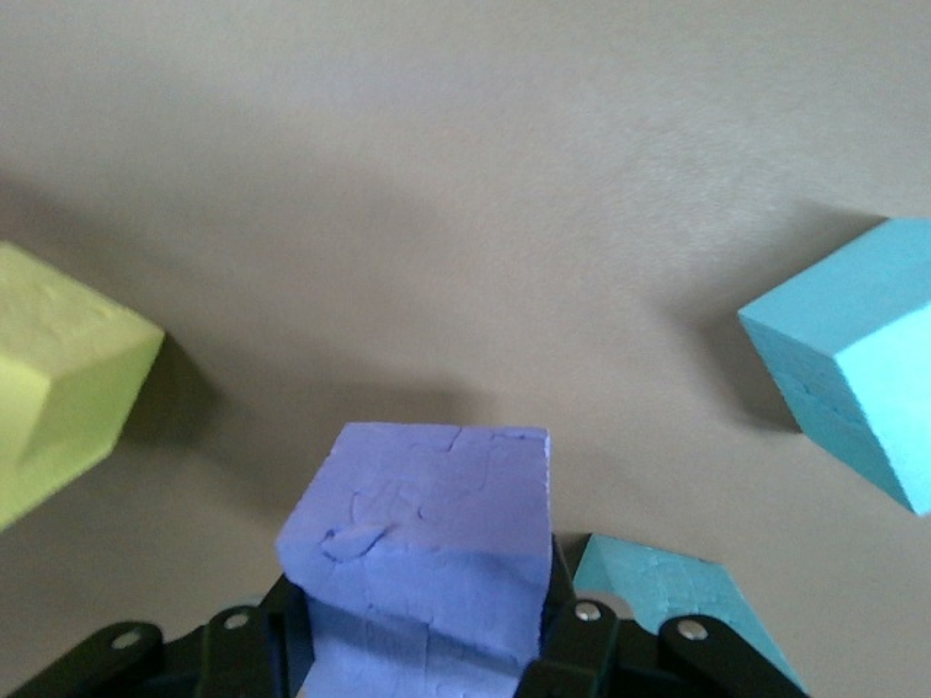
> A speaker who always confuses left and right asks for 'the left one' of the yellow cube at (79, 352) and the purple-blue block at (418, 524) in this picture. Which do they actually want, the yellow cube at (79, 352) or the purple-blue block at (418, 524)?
the purple-blue block
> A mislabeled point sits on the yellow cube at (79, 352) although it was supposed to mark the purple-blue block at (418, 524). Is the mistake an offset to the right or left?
left
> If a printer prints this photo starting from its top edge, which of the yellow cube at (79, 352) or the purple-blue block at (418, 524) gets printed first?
the yellow cube
